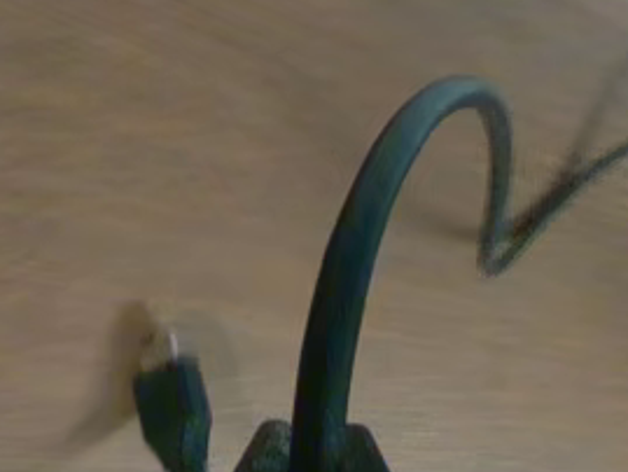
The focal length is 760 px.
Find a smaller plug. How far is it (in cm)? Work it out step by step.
Location: (173, 407)
Endpoints: (145, 437), (209, 423)
Size in the image = √((209 - 145)² + (437 - 423)²) = 66 px
Physical size ≈ 2.0 cm
Depth = focal length × physical size / size in the image = 760 × 2.0 / 66 = 23.0 cm
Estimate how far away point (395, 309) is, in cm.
29.1
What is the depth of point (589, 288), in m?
0.35
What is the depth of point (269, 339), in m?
0.26
